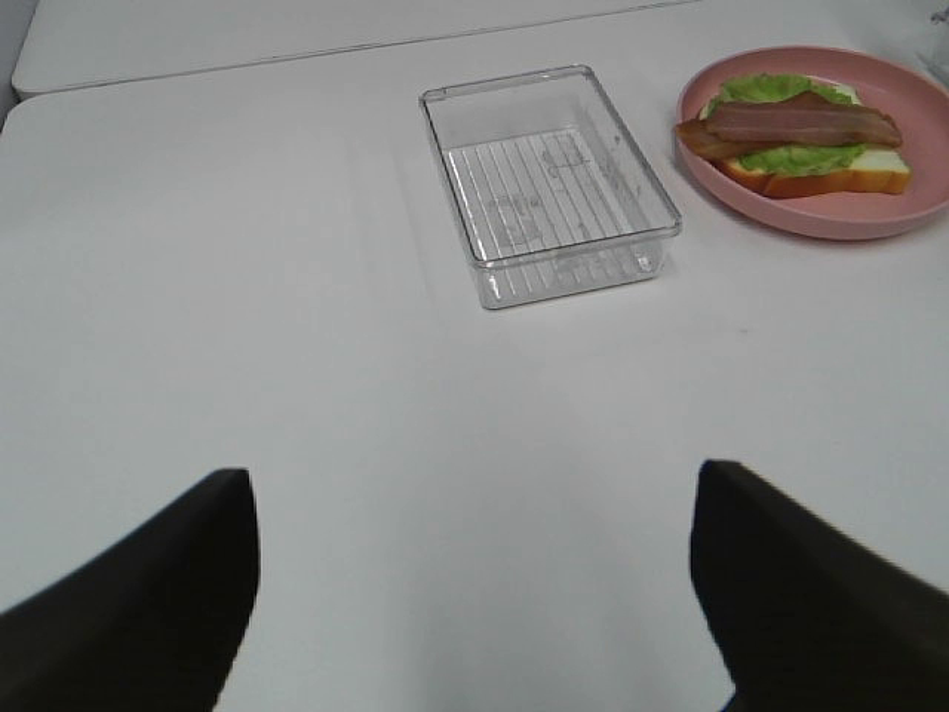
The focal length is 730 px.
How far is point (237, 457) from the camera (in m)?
0.41
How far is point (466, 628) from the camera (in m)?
0.34
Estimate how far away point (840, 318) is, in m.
0.46
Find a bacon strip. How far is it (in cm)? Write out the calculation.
Location: (808, 119)
Opposite edges: (711, 116), (891, 120)
Span in the image = sqrt((891 - 711)^2 + (120 - 116)^2) = 180 px
Real span: about 13.1 cm
Depth = focal length * real span / span in the image = 730 * 13.1 / 180 = 53.1 cm
